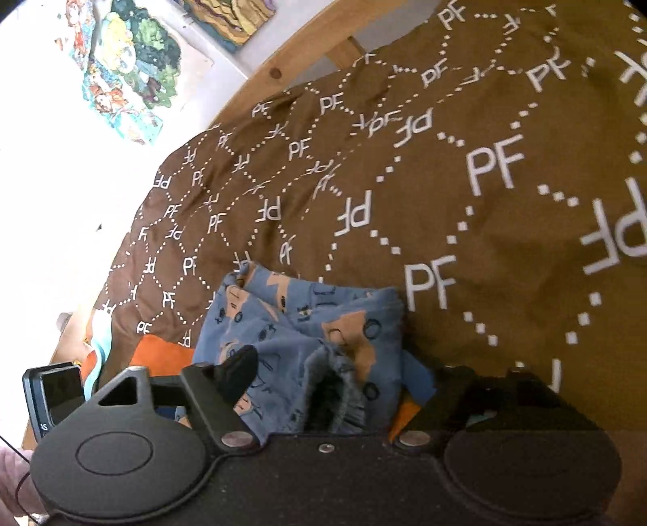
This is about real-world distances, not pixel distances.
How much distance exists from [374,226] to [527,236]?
9.4 centimetres

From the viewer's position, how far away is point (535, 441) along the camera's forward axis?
0.152ft

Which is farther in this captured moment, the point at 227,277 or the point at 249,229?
the point at 249,229

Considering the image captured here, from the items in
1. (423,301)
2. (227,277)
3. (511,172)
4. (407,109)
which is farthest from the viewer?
(227,277)

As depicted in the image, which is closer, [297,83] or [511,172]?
[511,172]

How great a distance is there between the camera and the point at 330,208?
0.739 ft

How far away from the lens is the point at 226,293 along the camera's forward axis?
276 mm

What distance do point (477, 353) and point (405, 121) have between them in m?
0.16

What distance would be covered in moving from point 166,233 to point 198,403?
441 mm

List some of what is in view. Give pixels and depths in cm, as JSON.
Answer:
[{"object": "pants", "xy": [307, 344], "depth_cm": 15.8}]

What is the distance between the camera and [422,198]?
0.16 meters

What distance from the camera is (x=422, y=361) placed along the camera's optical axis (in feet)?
0.48

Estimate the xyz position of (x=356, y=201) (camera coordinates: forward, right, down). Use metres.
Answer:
(0.200, 0.020, -0.052)

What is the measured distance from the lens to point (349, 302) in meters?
0.16

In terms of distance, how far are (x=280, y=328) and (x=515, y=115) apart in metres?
0.19

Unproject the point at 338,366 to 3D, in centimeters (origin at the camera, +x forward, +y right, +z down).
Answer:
(13.8, 0.5, 4.1)

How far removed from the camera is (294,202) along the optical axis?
1.012 feet

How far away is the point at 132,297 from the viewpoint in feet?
1.43
